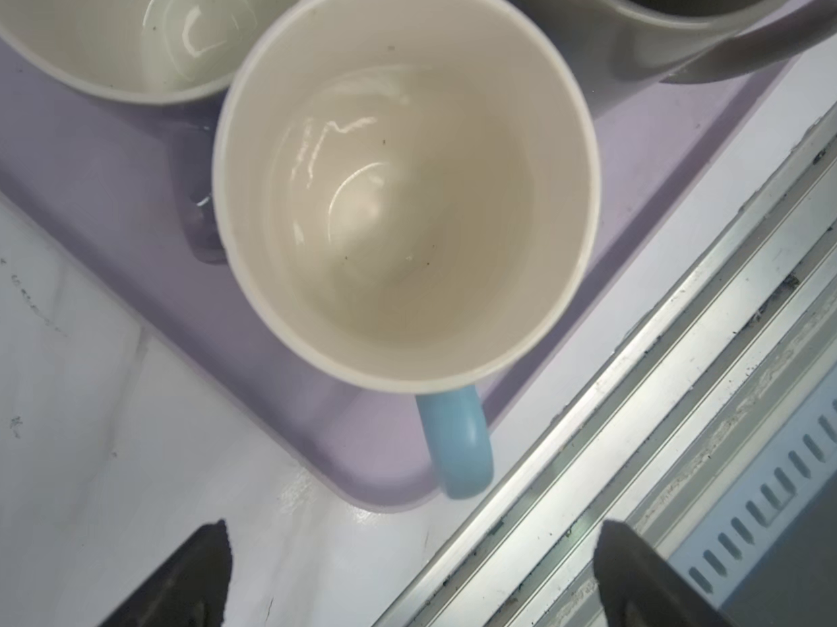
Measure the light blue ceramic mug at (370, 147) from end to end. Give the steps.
Physical size ≈ 8.2 cm
Endpoints: (257, 42), (556, 320)
Apparent size = sqrt((556 - 257)^2 + (320 - 42)^2) = 408 px
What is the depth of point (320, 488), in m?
0.203
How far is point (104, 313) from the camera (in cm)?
18.8
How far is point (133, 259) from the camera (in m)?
0.185
